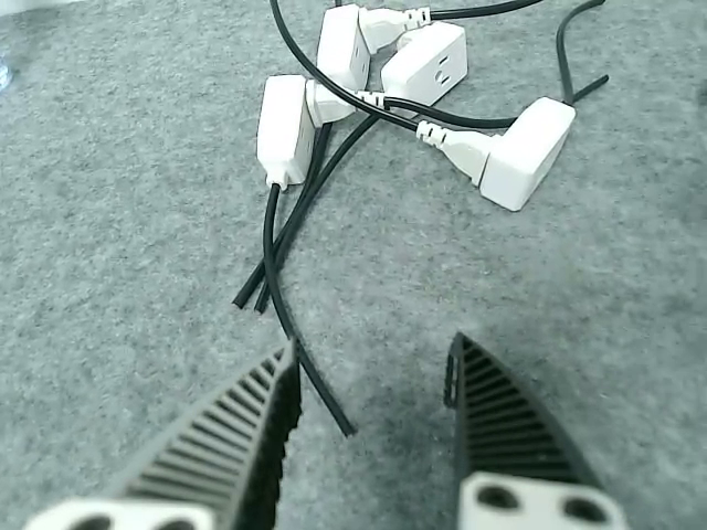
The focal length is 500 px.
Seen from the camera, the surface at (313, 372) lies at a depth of 19.5 cm.
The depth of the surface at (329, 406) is 18.7 cm.
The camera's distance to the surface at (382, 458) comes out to 17.9 cm.
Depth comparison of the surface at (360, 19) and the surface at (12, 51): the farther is the surface at (12, 51).
